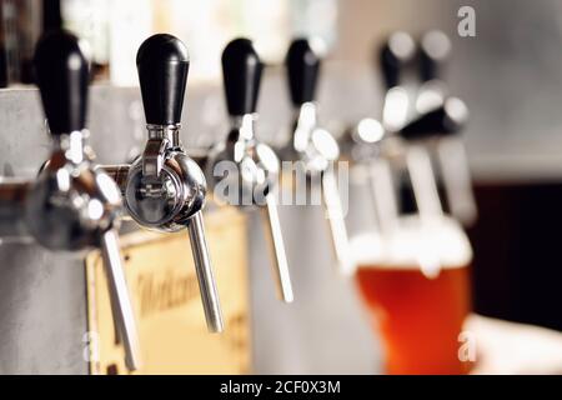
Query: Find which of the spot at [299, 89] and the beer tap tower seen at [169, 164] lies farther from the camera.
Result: The spot at [299, 89].
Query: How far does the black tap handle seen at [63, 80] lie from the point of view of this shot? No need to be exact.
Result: 102 centimeters.
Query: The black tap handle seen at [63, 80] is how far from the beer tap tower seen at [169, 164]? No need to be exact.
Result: 13 centimeters.
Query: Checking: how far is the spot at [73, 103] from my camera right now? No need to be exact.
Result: 102 centimeters.
